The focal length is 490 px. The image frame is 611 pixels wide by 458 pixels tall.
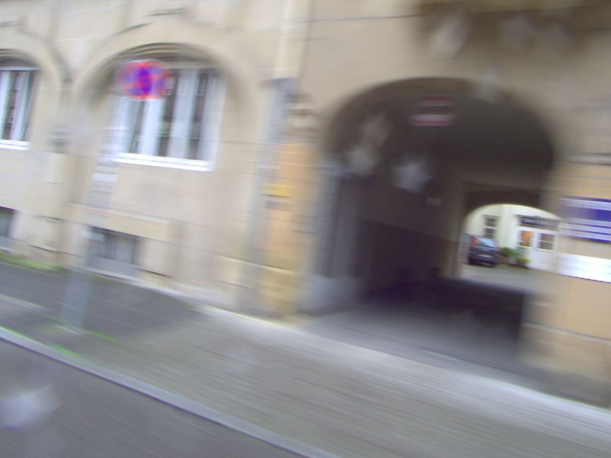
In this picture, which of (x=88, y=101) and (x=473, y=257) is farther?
(x=473, y=257)

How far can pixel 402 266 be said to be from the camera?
40.1ft

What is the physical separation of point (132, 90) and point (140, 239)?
3.71m

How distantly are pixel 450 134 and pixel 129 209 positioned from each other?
6.80m

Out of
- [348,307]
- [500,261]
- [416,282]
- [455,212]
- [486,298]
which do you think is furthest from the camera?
[500,261]

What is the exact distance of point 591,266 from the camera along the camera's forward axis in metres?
4.81

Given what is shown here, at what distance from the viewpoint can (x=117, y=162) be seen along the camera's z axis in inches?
339

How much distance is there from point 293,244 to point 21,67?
7.48 m

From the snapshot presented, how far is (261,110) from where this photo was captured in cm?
688

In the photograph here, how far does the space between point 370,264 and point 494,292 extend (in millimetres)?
5870

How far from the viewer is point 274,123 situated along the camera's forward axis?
22.1 ft

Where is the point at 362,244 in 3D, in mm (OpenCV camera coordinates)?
(985, 258, 8413)

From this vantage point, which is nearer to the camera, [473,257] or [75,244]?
[75,244]

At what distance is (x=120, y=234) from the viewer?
8630mm

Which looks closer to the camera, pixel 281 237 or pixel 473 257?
pixel 281 237

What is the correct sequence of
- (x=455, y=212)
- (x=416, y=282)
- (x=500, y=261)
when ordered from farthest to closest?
1. (x=500, y=261)
2. (x=455, y=212)
3. (x=416, y=282)

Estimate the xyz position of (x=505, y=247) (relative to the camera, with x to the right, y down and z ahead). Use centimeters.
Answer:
(1109, 97, 2689)

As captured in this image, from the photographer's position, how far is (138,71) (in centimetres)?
527

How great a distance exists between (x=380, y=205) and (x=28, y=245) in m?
6.94

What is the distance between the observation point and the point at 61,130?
897cm

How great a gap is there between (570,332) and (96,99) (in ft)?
27.3

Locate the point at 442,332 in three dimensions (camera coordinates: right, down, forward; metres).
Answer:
(2.00, 1.46, 7.11)

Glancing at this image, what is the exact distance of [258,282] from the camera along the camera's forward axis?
21.8 feet
